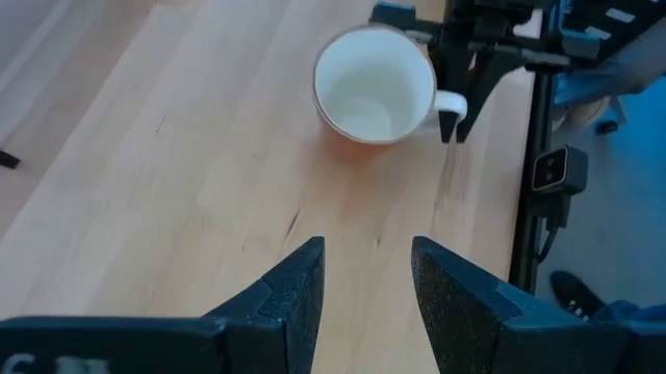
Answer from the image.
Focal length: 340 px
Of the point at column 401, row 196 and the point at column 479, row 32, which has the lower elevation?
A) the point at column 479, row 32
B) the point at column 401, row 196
B

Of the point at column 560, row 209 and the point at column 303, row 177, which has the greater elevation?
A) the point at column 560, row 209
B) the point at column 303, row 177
A

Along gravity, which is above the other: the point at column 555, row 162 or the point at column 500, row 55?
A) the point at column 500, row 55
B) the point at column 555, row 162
A

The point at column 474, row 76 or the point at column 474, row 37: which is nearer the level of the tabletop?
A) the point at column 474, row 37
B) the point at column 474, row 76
B

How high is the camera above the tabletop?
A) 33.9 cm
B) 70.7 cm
A

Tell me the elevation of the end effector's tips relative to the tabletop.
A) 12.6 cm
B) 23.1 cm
B

